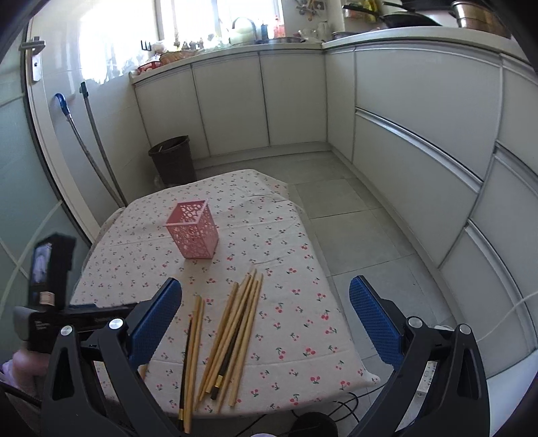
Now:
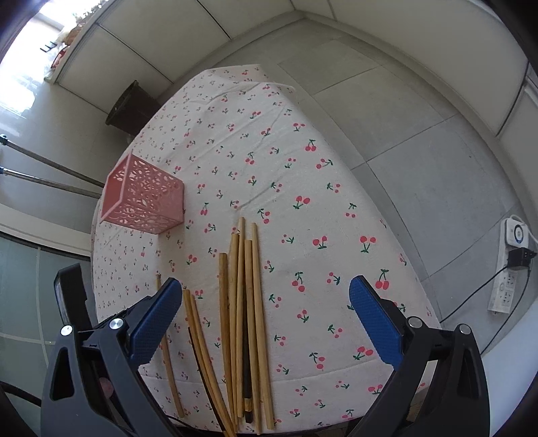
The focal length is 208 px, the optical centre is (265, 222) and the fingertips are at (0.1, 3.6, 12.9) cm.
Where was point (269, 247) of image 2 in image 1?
[266, 287]
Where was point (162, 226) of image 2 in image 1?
[195, 254]
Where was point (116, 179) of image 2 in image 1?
[185, 208]
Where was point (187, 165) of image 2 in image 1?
[224, 227]
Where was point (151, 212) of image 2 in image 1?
[201, 241]
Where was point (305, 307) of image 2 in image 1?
[279, 321]
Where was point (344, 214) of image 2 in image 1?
[312, 281]
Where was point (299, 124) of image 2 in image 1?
[302, 234]
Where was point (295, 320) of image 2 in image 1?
[272, 327]
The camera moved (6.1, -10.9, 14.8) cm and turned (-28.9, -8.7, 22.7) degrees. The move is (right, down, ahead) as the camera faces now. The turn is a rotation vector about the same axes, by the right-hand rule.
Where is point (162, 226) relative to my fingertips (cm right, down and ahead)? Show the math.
Same point in image 1: (195, 254)
Lens distortion: too large to triangulate
Depth by eye ≈ 27.4 cm
Right of the camera ≈ -14.8 cm
Down from the camera ≈ 0.6 cm
Offset = (right, down, depth) - fingertips = (-14.8, 0.6, 27.4) - (0.1, 3.6, 12.9) = (-14.9, -3.0, 14.5) cm
Between the fingers? no
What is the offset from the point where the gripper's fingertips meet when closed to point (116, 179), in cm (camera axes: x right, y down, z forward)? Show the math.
Same point in image 1: (185, 208)
Lens distortion: too large to triangulate
Depth by eye ≈ 23.9 cm
Right of the camera ≈ -21.4 cm
Down from the camera ≈ -6.3 cm
Offset = (right, down, depth) - fingertips = (-21.4, -6.3, 23.9) - (0.1, 3.6, 12.9) = (-21.5, -9.9, 11.0) cm
Between the fingers? no
